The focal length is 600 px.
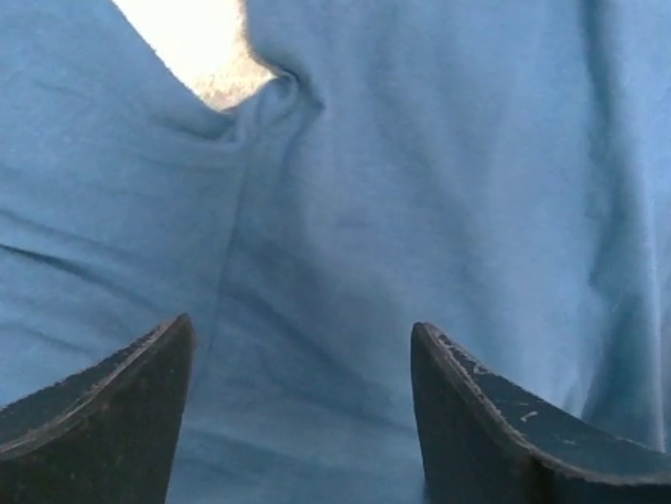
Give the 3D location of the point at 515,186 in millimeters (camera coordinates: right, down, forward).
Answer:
(67, -24, 224)

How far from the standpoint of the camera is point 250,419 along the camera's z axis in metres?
0.21

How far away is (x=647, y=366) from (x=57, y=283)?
0.791ft

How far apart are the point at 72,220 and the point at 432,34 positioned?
0.436 ft

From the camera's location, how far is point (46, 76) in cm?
17.3

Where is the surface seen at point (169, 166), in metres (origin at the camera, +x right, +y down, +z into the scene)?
(-0.052, -0.027, 0.186)

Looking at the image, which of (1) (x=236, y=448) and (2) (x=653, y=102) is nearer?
(1) (x=236, y=448)

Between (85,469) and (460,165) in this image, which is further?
(460,165)

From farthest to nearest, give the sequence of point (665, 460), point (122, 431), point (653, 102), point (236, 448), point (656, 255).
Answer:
point (656, 255), point (653, 102), point (236, 448), point (122, 431), point (665, 460)

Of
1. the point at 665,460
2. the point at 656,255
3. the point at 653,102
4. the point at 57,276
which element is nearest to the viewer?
the point at 665,460

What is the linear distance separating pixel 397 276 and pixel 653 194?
11.5 centimetres

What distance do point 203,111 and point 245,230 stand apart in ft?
0.13

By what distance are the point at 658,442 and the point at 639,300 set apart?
71 mm

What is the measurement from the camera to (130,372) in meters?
0.10

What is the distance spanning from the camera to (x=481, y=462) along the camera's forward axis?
0.08 metres

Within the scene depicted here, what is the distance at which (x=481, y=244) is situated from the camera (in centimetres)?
22.7

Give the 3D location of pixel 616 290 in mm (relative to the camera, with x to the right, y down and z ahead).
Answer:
(116, 16, 247)

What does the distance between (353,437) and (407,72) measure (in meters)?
0.13

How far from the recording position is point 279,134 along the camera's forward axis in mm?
196

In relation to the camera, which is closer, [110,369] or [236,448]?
[110,369]

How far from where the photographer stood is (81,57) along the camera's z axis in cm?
17.4

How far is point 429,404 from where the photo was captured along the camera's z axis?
0.12m

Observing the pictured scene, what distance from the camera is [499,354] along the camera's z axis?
0.24m
